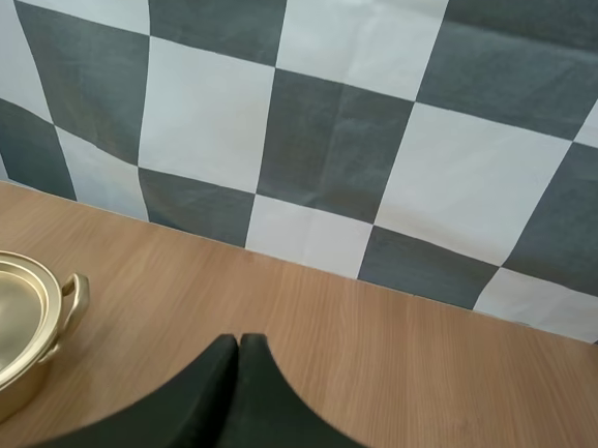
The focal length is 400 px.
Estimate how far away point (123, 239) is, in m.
0.528
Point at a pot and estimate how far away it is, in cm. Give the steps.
Location: (10, 325)
Edge pixels: (20, 256), (20, 407)
Apparent size = 407 - 256 = 151 px
True size ≈ 13.7 cm
Distance = focal length × true size / apparent size = 400 × 13.7 / 151 = 36.3 cm
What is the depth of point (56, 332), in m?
0.333
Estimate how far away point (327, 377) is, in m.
0.419
